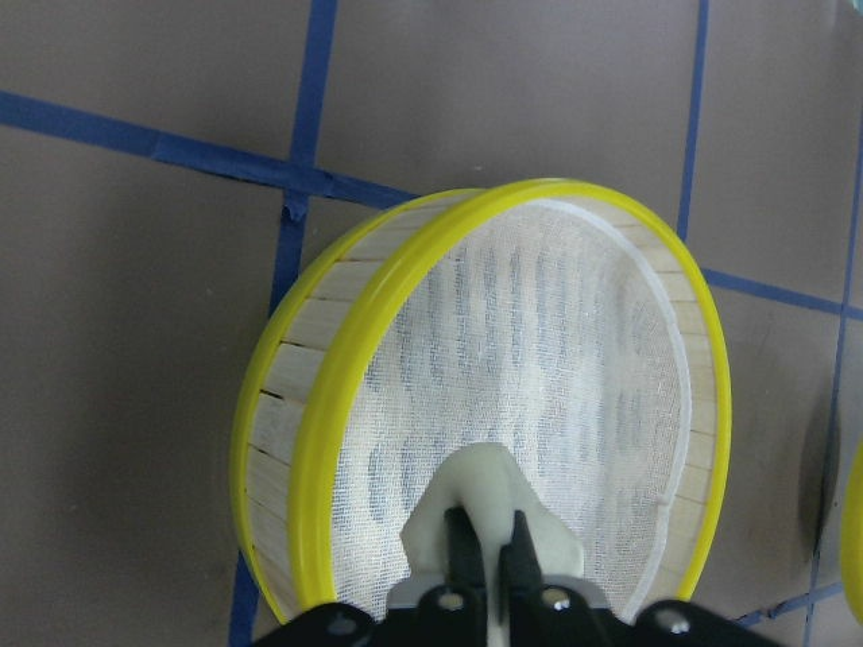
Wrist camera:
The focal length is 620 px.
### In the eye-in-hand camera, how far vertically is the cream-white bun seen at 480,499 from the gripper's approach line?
Estimate: 1.6 centimeters up.

